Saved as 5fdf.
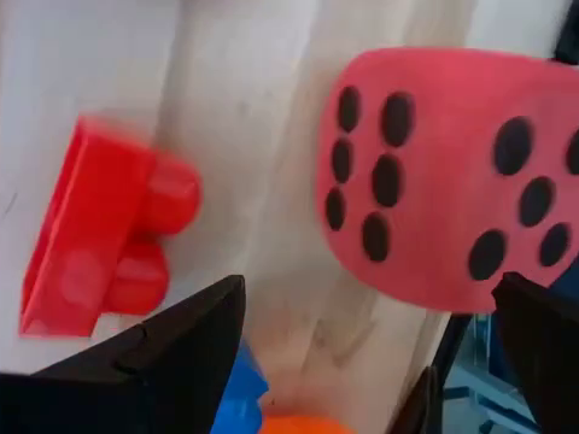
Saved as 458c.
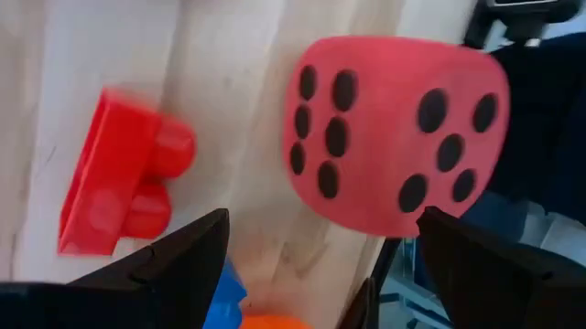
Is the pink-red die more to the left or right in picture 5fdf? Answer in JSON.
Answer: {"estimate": "right"}
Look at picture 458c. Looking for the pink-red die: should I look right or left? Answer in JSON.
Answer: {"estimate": "right"}
